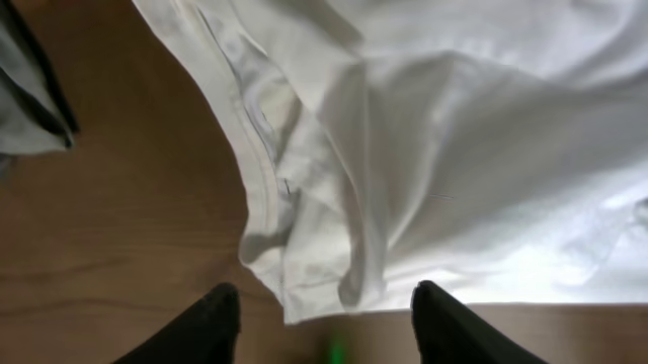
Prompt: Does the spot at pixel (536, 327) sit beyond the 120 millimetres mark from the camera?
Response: yes

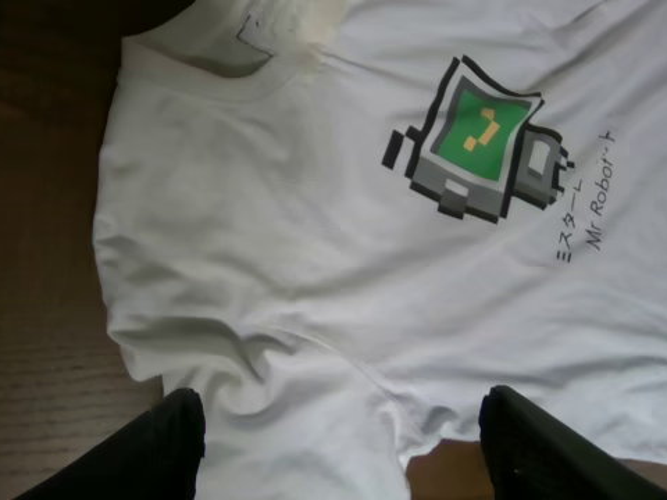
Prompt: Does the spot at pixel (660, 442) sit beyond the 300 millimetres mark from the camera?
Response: yes

